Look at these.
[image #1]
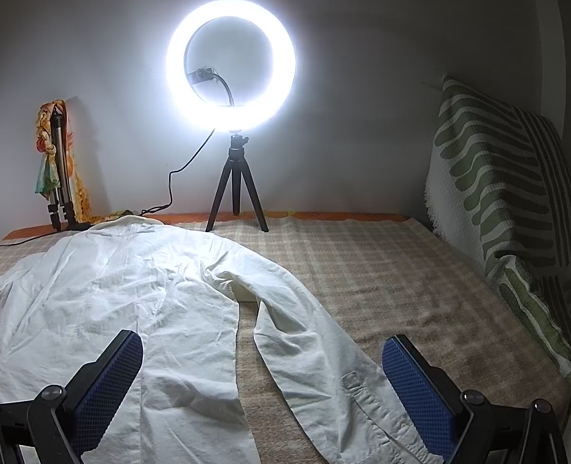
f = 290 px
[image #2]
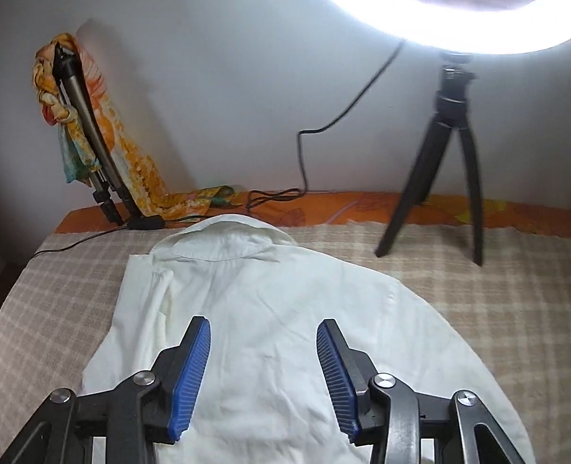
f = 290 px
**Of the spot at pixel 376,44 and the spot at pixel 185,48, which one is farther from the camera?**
spot at pixel 185,48

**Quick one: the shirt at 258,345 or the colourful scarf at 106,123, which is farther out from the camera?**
colourful scarf

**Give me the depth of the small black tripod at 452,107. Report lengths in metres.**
0.184

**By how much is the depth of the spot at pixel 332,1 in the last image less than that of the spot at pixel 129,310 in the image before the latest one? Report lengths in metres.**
0.133

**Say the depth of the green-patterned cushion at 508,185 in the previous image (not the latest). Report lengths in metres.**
0.478

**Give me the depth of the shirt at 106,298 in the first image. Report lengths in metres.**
0.346

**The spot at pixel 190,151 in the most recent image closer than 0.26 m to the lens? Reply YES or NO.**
NO

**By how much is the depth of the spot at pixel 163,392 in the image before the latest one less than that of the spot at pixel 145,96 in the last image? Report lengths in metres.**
0.091

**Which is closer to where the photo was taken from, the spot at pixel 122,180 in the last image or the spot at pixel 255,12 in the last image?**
spot at pixel 255,12 in the last image

